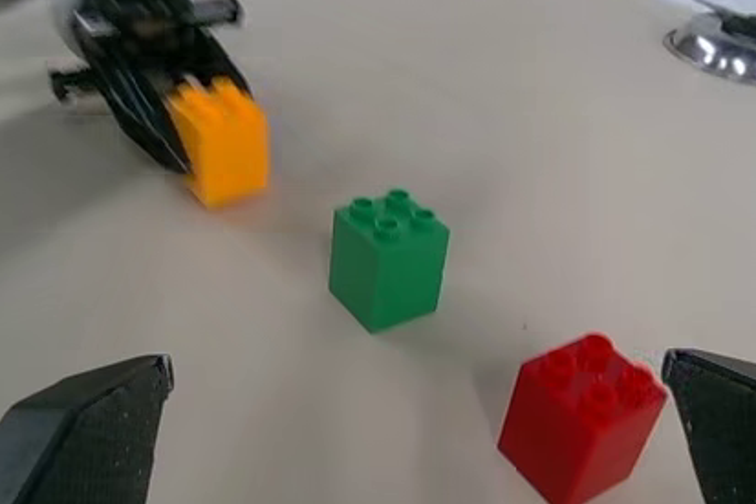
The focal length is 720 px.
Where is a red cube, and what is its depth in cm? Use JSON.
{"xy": [581, 420], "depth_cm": 19.0}
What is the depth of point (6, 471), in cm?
6.5
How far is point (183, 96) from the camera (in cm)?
30.9
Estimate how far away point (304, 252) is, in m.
0.311
